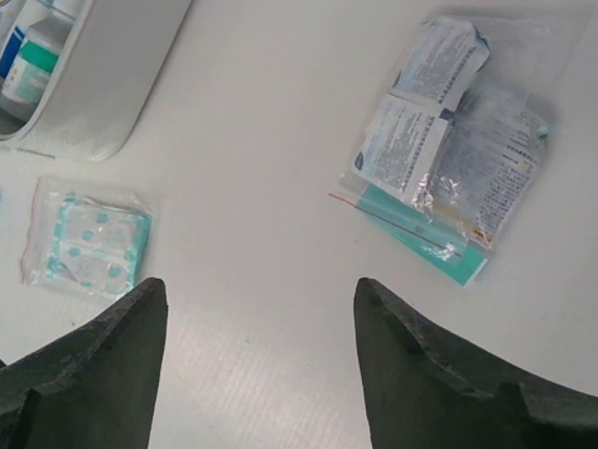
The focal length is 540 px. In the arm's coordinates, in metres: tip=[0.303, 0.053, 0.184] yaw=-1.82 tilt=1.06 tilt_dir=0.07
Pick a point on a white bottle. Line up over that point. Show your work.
White bottle: pixel (25, 85)
Going straight down, the gripper lands at: (411, 281)
Offset right in the image: about -0.261 m
Offset up in the image: about 0.140 m
Image right, in the arm's axes = (cos(yaw), sin(yaw)) = (cos(-1.82), sin(-1.82)) = (-0.247, -0.969)
Image up, in the arm's axes = (-sin(yaw), cos(yaw)) = (0.969, -0.247)
Move = offset right * image right + offset up * image up = -0.261 * (-0.247, -0.969) + 0.140 * (0.969, -0.247) = (0.200, 0.218) m
Target = tip + move = (0.303, 0.053) + (0.200, 0.218) = (0.503, 0.271) m
Length of the move = sqrt(0.200^2 + 0.218^2) = 0.296 m
Already lined up (within 0.02 m)? 0.296 >= 0.02, so no
